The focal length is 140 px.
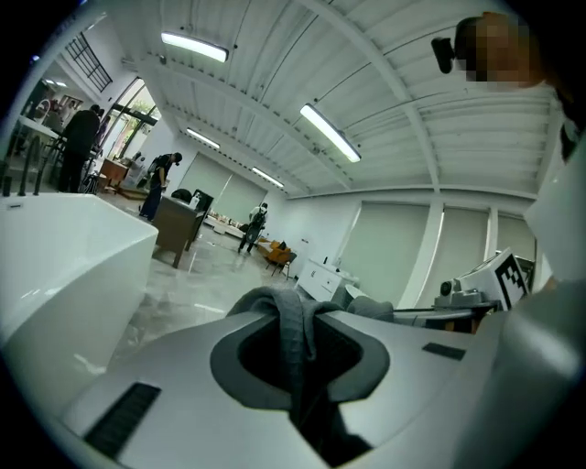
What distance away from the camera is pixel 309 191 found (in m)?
4.770

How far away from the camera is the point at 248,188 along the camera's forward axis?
4.798 metres

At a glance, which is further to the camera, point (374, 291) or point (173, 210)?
point (374, 291)

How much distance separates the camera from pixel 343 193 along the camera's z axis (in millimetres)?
3693

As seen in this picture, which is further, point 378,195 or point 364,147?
point 378,195

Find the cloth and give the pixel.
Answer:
(291, 320)

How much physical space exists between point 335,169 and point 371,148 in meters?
1.011

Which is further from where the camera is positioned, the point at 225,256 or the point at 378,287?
the point at 225,256

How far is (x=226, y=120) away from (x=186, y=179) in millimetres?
2697

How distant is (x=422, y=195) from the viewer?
1992 millimetres

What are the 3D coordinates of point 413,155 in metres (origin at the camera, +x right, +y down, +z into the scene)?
(1.847, -1.265, 1.600)

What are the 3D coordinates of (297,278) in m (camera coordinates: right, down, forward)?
(0.041, 1.188, 3.774)

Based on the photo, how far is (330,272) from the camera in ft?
7.854

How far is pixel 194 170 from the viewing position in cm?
401.1

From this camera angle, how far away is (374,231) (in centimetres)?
271.7

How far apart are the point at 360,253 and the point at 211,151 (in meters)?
5.687

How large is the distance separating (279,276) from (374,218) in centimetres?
261.9

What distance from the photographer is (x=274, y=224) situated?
5372mm
